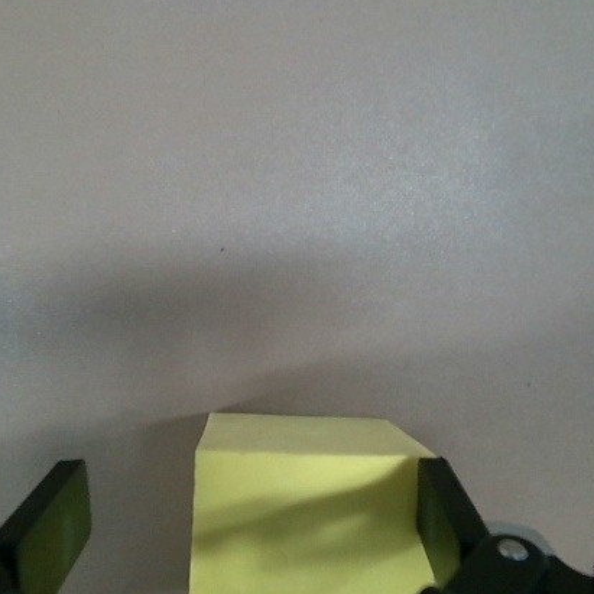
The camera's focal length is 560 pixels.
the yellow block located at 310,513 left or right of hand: right
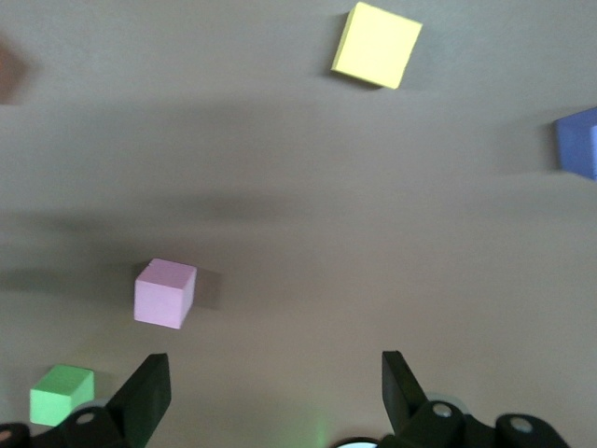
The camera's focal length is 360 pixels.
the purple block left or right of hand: left
